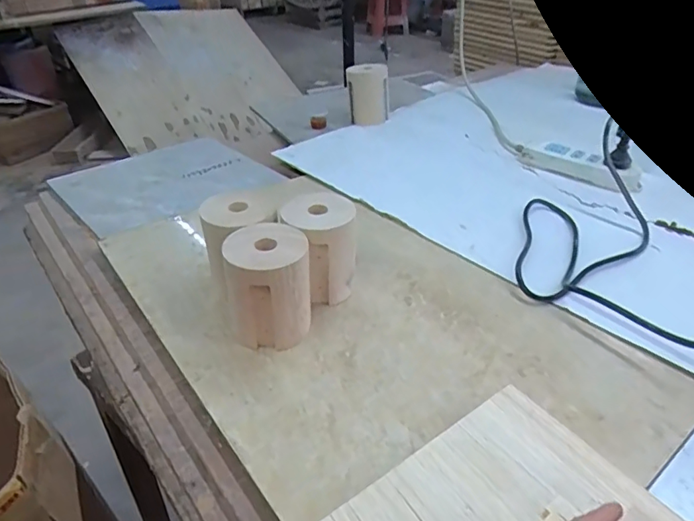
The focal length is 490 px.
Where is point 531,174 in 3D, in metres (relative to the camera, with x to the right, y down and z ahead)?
(0.287, -0.133, 0.760)

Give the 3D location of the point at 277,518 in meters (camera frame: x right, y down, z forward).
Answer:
(-0.050, 0.186, 0.353)

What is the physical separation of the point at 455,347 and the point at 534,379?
7.7cm

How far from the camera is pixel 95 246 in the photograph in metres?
0.645

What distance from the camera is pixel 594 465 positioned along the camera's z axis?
353 millimetres

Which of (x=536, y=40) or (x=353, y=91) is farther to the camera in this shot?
(x=536, y=40)

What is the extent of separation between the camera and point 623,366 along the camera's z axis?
0.469 meters

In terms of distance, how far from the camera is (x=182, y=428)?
42.7cm

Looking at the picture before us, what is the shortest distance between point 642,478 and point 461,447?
14.6 centimetres

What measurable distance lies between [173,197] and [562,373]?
58.3 cm

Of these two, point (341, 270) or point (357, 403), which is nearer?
point (357, 403)

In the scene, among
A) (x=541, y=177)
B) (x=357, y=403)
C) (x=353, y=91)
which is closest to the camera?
(x=357, y=403)

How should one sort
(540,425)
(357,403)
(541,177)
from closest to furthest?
(540,425) → (357,403) → (541,177)

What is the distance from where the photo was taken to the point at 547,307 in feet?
1.745

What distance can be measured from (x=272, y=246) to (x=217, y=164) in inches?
16.82

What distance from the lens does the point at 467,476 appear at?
34.9 cm

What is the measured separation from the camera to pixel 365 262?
584 millimetres

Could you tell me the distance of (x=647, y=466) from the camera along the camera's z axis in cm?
38.6

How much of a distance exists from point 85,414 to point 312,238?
3.426 ft

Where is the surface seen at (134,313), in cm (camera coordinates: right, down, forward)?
(-22.9, 5.7, 52.8)

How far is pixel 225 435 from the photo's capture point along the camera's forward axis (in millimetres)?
404

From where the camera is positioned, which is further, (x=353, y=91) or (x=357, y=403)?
(x=353, y=91)

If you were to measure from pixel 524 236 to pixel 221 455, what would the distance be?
43.8cm
